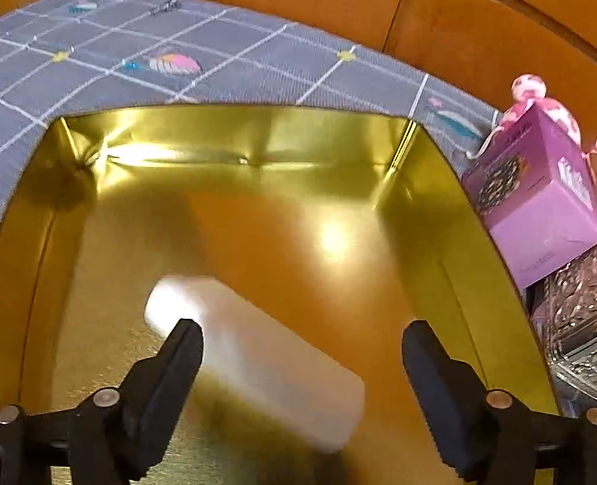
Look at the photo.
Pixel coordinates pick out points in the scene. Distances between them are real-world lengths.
What's the distance between the spot at pixel (580, 17) and the spot at pixel (535, 285)? No need to be exact. Reply in plain English.
As the crow flies, the spot at pixel (580, 17) to the spot at pixel (535, 285) is 39 centimeters.
I want to know how far the spot at pixel (22, 350) is from the spot at pixel (203, 478). No need to be exact. Reply in plain English.
The straight-line distance between the spot at pixel (22, 350) and the spot at pixel (203, 478) is 12 centimeters.
From the camera, how far is the spot at pixel (399, 472)? No need to be exact. Reply in plain English.
Relative to the camera, the spot at pixel (399, 472) sits at a depth of 16 centimeters.
Need depth of the spot at pixel (535, 285) from the camera. No need to be exact. Reply in plain English.
The z-distance from the camera to the spot at pixel (535, 285) is 23 centimeters.
